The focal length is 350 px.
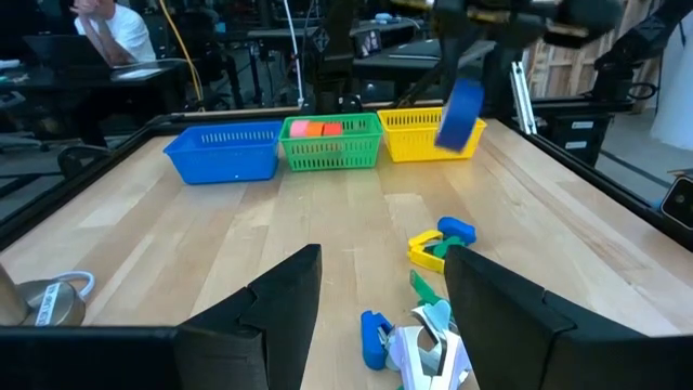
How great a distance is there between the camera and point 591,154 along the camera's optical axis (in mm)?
761

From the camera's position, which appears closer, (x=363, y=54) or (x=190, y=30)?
(x=363, y=54)

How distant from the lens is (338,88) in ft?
2.267

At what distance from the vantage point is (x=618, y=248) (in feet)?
1.089

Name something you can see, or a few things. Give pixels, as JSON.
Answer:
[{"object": "yellow basket", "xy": [429, 132]}]

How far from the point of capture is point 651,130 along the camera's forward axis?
8.647 ft

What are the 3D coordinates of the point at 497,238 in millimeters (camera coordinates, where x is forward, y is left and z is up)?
(363, -154, -42)

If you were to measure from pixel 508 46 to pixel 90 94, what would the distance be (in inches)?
97.72

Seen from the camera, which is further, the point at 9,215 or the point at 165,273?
the point at 9,215

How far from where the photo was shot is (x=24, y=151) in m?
3.332

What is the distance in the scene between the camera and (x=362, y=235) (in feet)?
1.244

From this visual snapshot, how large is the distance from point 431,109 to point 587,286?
0.391 m

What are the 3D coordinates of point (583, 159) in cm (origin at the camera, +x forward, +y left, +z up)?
(76.6, -51.5, 8.6)

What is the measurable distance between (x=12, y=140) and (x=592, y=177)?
4617 millimetres

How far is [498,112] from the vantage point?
731 mm

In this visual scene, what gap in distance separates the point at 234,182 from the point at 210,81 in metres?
2.719

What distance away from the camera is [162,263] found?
1.148ft

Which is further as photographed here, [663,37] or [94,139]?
[94,139]
